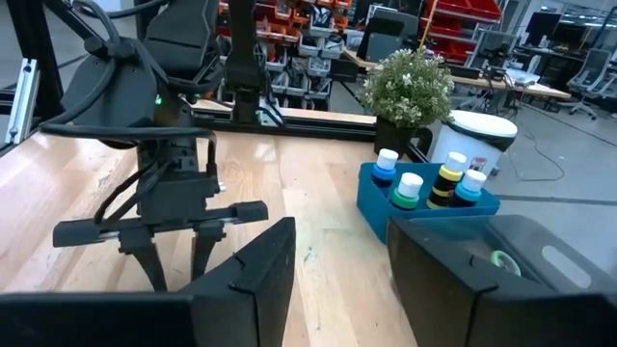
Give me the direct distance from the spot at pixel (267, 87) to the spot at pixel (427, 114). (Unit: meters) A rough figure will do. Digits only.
0.32
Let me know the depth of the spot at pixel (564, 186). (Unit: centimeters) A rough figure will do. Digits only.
275
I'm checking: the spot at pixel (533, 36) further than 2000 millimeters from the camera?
Yes
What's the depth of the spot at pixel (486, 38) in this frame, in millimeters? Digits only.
3248
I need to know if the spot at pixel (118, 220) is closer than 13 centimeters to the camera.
No
